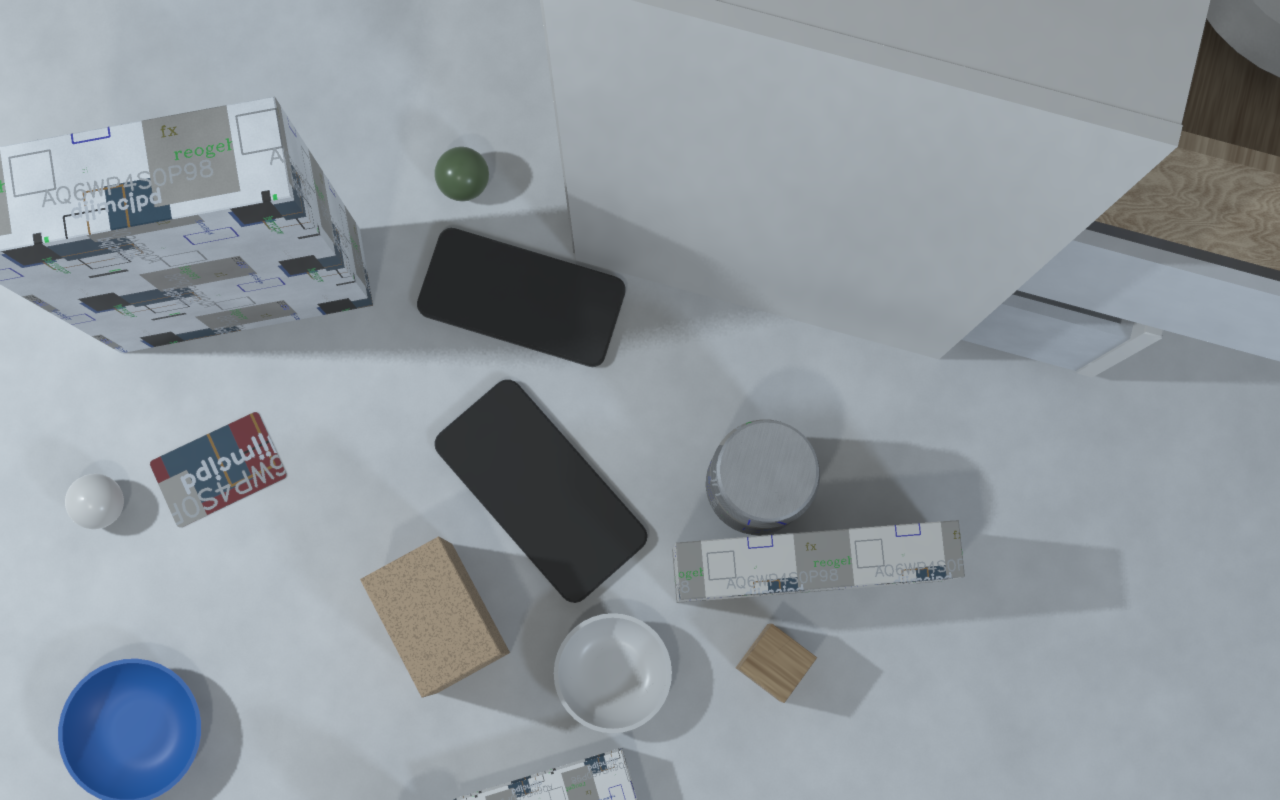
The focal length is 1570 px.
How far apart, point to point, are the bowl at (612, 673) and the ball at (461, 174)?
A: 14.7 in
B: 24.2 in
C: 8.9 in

A

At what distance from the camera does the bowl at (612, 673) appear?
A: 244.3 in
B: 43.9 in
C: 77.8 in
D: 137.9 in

B

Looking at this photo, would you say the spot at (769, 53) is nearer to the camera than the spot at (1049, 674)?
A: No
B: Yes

B

